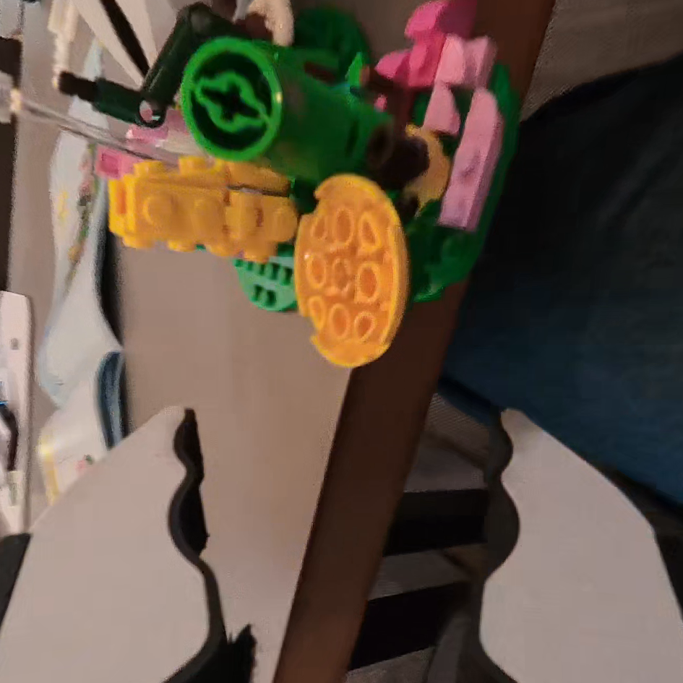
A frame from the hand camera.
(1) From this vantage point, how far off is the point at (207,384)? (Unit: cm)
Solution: ~22 centimetres
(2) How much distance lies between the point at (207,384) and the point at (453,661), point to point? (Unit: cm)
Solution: ~16 centimetres
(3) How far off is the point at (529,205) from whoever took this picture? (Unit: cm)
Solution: ~27 centimetres
